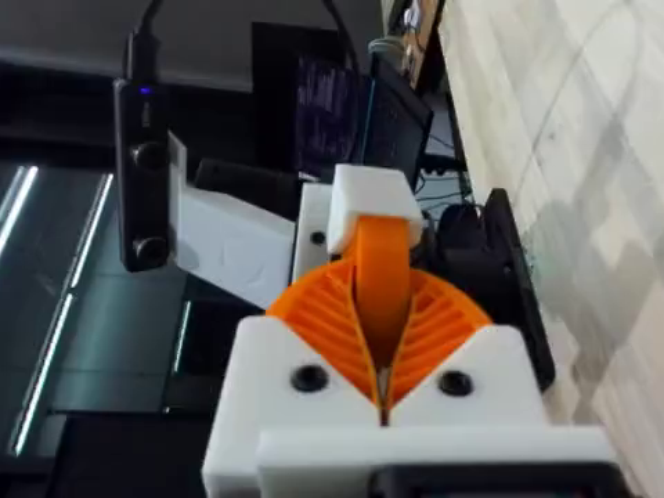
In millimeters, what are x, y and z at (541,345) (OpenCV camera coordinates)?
(158, 73, 371)

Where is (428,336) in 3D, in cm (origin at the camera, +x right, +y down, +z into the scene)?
(3.1, 2.8, 16.2)

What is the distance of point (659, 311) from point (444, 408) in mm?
197

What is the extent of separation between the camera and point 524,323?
38.8 centimetres

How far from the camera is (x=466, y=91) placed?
0.618 metres

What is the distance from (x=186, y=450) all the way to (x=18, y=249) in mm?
1809

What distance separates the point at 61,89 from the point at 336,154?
8.530 ft

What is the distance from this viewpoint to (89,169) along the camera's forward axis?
122.22 inches

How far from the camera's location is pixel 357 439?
4.24 inches

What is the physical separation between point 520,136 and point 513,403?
376 mm

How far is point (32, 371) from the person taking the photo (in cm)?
264.8

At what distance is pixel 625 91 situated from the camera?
298 mm

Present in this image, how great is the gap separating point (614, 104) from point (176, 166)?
279 millimetres

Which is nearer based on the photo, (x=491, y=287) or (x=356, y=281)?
(x=356, y=281)

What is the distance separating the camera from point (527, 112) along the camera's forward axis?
1.433ft

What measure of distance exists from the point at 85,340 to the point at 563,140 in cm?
298.9

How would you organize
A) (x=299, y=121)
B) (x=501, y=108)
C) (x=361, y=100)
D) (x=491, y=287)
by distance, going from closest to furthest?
(x=491, y=287) → (x=501, y=108) → (x=361, y=100) → (x=299, y=121)

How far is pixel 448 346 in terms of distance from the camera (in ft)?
0.517

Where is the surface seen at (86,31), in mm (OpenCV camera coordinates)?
(-1339, -1198, 2868)

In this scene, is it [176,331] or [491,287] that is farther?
[176,331]

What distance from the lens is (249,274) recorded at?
0.310m

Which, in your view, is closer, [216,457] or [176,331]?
[216,457]

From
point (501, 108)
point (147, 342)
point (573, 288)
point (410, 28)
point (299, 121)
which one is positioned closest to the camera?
point (573, 288)
